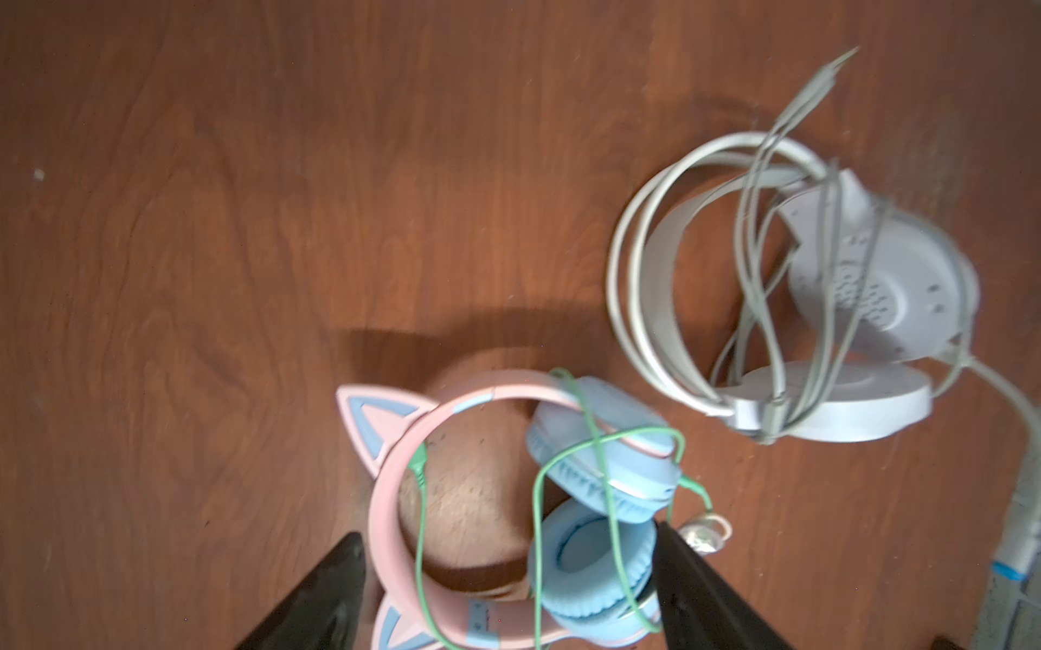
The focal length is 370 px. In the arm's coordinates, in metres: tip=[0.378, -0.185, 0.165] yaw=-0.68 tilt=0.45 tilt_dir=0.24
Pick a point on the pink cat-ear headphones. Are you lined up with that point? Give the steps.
Pink cat-ear headphones: at (598, 441)
Going straight down, the gripper lands at: (452, 415)
Gap right in the picture ≈ 0.070 m
Gap up in the picture ≈ -0.010 m
Picture right, in the arm's axes = (cos(yaw), sin(yaw)) = (cos(-0.68), sin(-0.68)) = (0.778, -0.629)
Picture up, in the arm's axes = (-sin(yaw), cos(yaw)) = (0.629, 0.778)
Move = gap right × picture right + gap up × picture up = 0.070 × (0.778, -0.629) + (-0.010) × (0.629, 0.778) = (0.048, -0.052) m
Goal = tip + move = (0.378, -0.185) + (0.048, -0.052) = (0.426, -0.237) m
Distance to move = √(0.048² + (-0.052)²) = 0.071 m
Lined up (within 0.02 m)? 0.071 ≥ 0.02, so no
